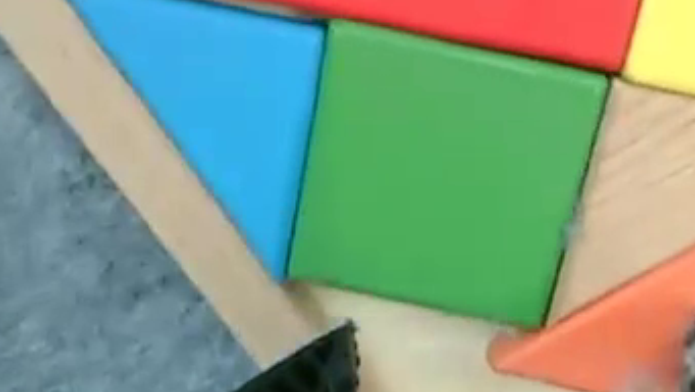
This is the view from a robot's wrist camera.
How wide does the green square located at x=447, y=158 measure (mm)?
35mm
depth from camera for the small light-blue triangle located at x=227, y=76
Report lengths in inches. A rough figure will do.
5in
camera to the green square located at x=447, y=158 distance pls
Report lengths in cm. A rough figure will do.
12cm
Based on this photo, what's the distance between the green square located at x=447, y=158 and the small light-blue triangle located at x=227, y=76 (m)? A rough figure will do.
0.03m
